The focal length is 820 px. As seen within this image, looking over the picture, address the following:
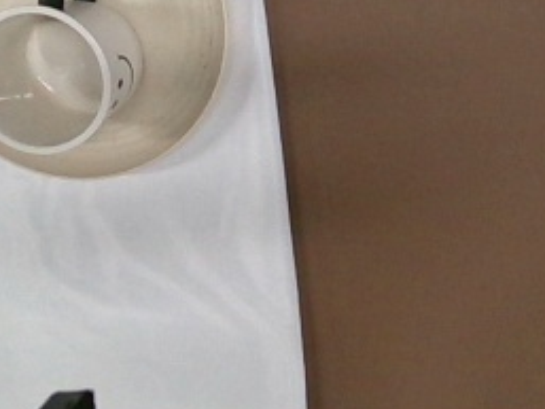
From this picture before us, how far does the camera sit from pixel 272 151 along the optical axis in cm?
62.7

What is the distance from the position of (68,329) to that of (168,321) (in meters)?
0.081

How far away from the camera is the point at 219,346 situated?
686 mm

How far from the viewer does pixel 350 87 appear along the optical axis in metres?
0.606

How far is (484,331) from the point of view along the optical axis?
65.4cm

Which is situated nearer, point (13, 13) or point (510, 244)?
point (13, 13)

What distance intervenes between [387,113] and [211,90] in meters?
0.131

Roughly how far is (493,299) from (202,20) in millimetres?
310

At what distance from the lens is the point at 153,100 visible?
622mm

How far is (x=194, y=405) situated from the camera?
70.6 centimetres

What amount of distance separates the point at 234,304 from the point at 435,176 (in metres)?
0.189

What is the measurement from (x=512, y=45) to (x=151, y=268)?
32.7cm

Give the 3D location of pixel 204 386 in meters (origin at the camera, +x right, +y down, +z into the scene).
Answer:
(-0.052, 0.145, 0.699)

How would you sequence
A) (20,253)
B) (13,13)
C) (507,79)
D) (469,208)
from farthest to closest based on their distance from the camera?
(20,253) → (469,208) → (507,79) → (13,13)

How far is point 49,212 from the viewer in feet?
2.201

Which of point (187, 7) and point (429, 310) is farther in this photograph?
point (429, 310)

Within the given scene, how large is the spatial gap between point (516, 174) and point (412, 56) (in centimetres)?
12.1

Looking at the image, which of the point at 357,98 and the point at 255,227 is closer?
the point at 357,98

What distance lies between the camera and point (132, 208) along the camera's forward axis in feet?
2.162

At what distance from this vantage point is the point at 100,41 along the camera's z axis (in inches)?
21.12

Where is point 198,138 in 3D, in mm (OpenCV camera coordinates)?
(-54, -51, 631)

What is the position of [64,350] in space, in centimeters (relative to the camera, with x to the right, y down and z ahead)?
(-16.3, 11.5, 70.8)

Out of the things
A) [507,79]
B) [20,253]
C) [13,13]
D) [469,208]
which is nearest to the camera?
[13,13]
